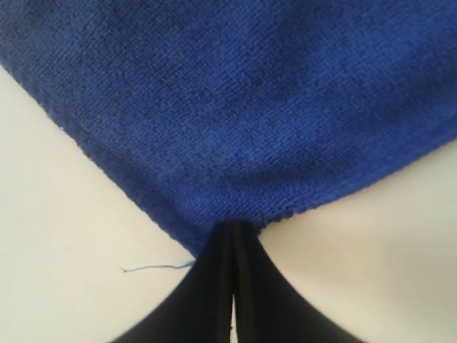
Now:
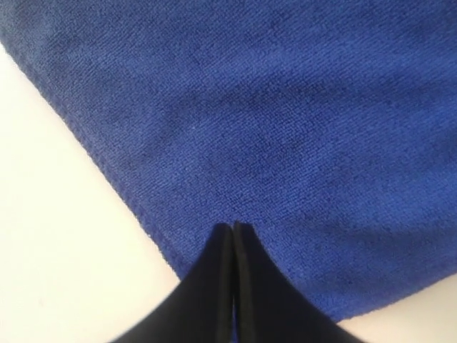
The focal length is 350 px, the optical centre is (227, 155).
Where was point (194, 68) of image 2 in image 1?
out of view
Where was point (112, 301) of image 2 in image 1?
[59, 216]
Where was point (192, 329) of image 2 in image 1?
on the gripper
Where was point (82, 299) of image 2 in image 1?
[27, 215]
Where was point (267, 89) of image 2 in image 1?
out of view
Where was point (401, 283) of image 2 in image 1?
[389, 165]
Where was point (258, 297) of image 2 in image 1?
on the gripper
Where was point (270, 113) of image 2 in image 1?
out of view
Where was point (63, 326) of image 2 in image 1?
[15, 246]
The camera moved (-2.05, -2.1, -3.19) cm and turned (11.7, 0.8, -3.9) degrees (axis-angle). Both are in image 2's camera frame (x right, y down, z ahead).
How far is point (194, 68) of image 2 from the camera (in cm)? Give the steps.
In image 1: out of view, so can't triangulate
Depth ≈ 12.9 cm
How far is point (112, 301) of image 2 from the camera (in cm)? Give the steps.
In image 1: (59, 216)
Lens distortion: small
With the camera's turn undone = (59, 216) rotated by (-11.7, -0.8, 3.9) degrees = (37, 281)
Shift in x = 37 - 112 = -75 px
Pixels from centre = 37 - 227 = -190 px
Depth = (focal length × move right - pixels from centre × move ahead) / shift = (350 × (-2.05) - (-190) × (-3.19)) / (-75) = (-717.5 - 606.1) / (-75) = -1323.6 / (-75) = 17.6 cm
